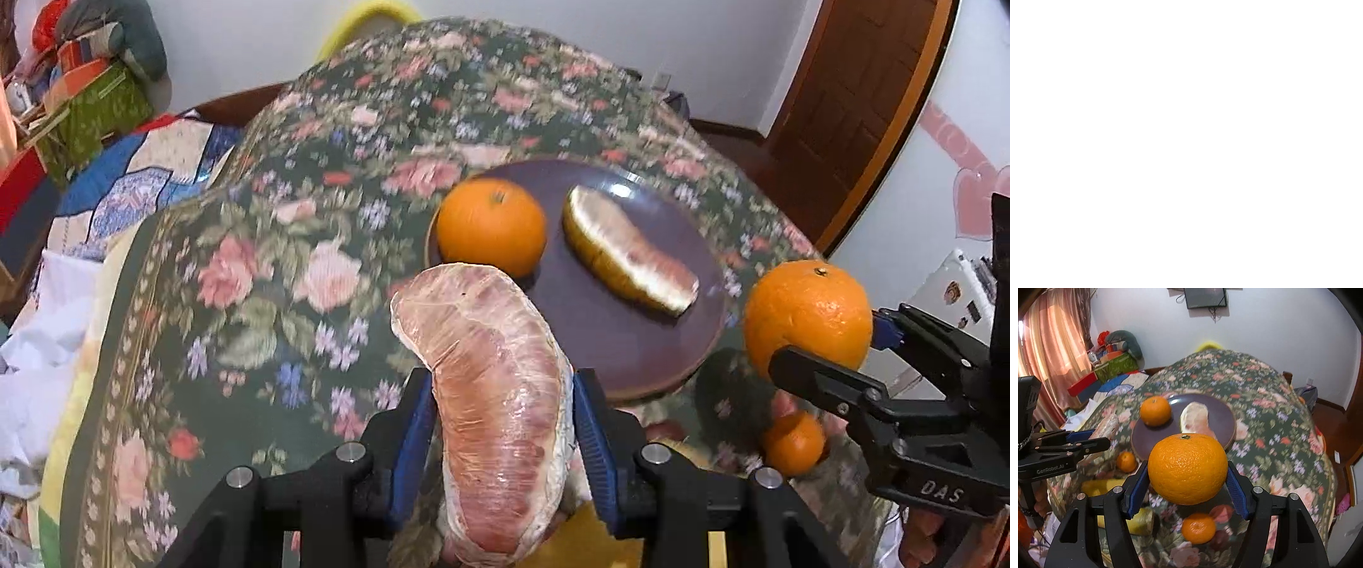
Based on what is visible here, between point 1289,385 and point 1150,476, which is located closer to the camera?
point 1150,476

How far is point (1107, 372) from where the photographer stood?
4.273ft

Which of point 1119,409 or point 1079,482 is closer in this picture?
point 1079,482

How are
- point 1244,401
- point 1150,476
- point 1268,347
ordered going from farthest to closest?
point 1268,347
point 1244,401
point 1150,476

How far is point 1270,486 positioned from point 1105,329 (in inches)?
92.61

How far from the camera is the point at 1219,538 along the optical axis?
103mm

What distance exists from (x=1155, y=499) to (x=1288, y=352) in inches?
64.11

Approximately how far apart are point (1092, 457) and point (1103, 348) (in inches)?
75.11

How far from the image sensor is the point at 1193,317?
101.3 centimetres

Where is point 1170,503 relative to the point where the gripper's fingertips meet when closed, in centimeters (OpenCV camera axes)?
(-2.1, 5.8, 2.5)

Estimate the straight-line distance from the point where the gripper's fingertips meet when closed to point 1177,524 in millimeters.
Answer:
77

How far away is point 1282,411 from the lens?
9.51 inches

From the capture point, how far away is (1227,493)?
15.2 cm

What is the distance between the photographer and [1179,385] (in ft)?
1.436

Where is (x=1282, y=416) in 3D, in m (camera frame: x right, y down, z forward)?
(0.209, -0.031, 0.232)

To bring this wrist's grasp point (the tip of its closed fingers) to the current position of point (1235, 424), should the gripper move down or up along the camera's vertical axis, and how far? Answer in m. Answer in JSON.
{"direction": "up", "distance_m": 0.048}

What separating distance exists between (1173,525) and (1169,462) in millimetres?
103

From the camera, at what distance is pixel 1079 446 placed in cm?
11.3

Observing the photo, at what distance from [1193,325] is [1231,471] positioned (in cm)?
151.2

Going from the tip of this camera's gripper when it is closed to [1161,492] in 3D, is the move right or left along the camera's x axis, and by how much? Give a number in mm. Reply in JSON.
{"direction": "left", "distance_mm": 19}

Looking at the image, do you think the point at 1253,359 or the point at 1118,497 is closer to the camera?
the point at 1118,497

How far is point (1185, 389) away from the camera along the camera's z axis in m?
0.397

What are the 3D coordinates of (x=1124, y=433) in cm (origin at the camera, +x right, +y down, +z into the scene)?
(-13.5, 0.6, 26.8)

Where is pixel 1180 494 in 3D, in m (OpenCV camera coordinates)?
(-0.004, 0.042, 0.082)

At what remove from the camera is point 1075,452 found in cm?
10.5

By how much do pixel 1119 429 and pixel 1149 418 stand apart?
0.304 feet

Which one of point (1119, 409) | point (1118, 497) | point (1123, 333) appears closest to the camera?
point (1118, 497)
